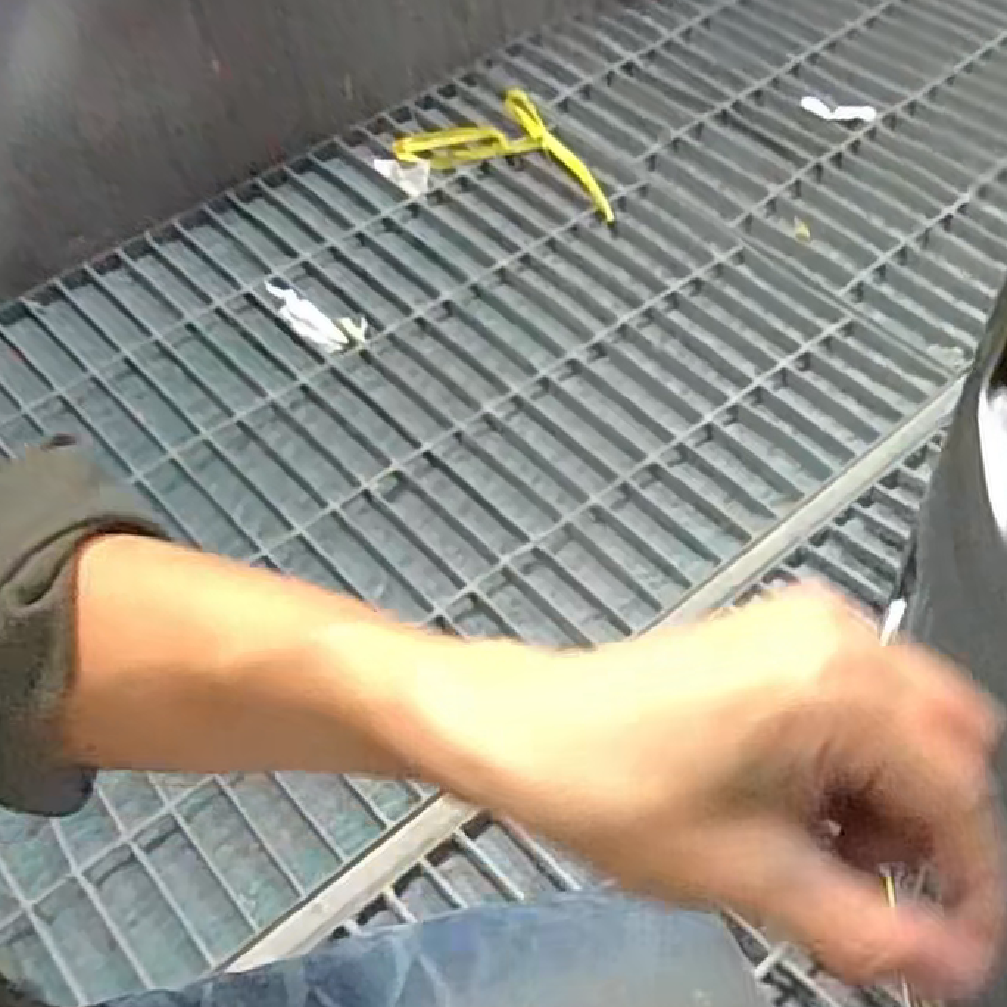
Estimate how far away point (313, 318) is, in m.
1.308
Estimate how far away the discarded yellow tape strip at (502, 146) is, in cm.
144.6
